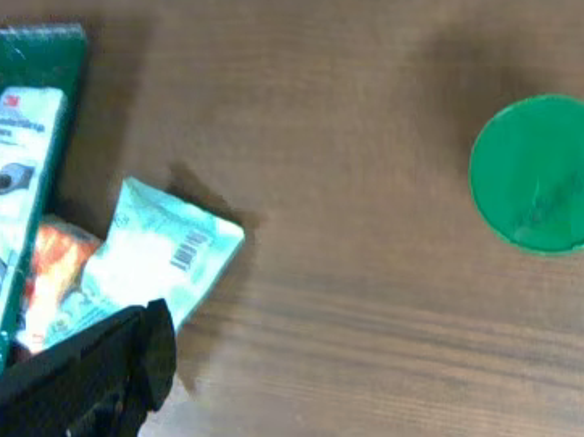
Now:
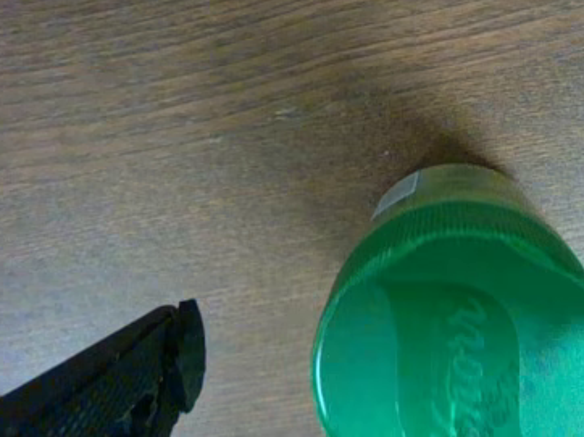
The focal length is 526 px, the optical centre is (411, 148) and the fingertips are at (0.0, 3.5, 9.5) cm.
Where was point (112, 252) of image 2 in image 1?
[331, 135]
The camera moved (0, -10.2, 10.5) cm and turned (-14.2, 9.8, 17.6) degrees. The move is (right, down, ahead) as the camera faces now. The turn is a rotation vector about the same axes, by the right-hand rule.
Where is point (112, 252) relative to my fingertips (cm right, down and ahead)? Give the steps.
In image 1: (331, 135)
Lens distortion: small
Corrected for the turn = (331, 135) rotated by (14.2, -9.8, -17.6) degrees = (211, 41)
Parallax in y = 41 - 252 = -211 px
Pixels from centre = 41 - 148 = -107 px
Depth = (focal length * move down - pixels from centre * move ahead) / parallax = (526 * (-10.2) - (-107) * 10.5) / (-211) = (-5365.2 - (-1123.5)) / (-211) = -4241.7 / (-211) = 20.1 cm
Right of the camera ≈ -11.6 cm
Down from the camera ≈ 4.0 cm
From the fingertips = (right, down, depth) - fingertips = (-11.6, 4.0, 20.1) - (0.0, 3.5, 9.5) = (-11.6, 0.5, 10.6) cm
Is that point where the fingertips would close? no
